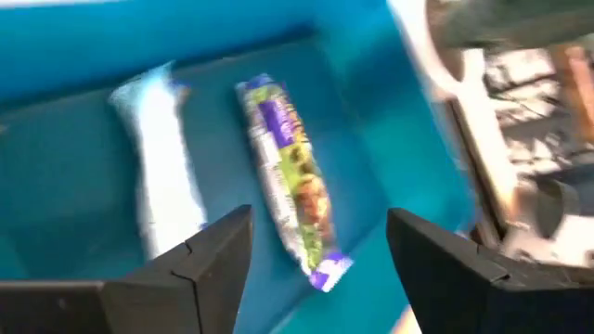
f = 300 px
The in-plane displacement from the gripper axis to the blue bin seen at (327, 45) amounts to 13 millimetres right and 67 millimetres up.
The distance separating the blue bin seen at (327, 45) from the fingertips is 189 millimetres.
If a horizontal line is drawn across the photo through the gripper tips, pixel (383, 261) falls below it.
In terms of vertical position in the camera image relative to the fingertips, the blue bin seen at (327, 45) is further up.
